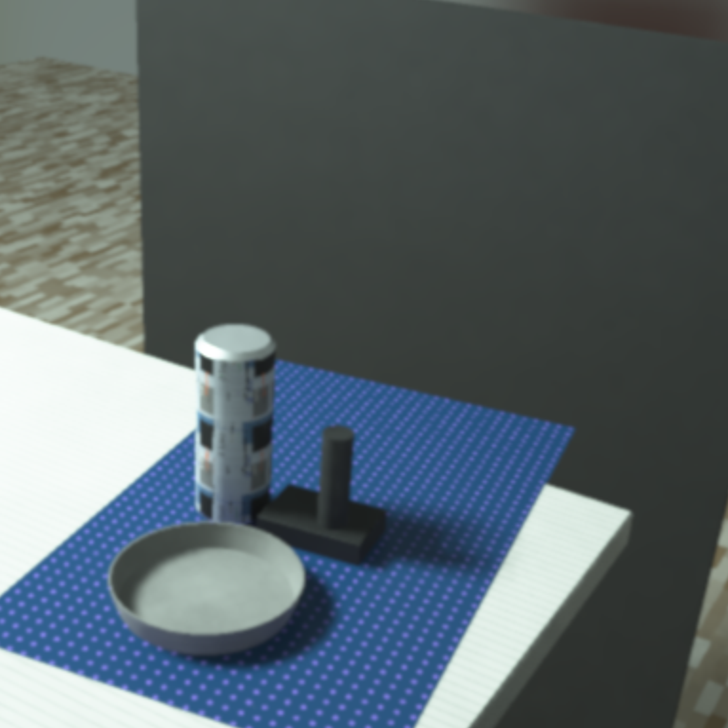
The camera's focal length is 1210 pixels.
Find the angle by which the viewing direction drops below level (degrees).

25

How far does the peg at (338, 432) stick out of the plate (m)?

0.070

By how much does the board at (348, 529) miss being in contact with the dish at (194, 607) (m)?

0.019

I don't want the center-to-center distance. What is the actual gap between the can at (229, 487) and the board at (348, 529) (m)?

0.005

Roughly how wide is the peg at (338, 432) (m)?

0.021

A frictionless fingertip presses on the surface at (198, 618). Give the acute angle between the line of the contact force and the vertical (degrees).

0

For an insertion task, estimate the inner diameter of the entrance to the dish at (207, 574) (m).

0.120

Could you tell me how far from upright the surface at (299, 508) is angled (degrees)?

90

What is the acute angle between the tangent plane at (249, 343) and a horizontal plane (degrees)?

2

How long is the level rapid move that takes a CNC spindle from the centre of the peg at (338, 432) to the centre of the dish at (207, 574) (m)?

0.107

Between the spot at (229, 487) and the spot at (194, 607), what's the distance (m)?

0.102

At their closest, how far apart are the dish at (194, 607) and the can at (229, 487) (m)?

0.023

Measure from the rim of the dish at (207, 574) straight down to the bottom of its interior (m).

0.017

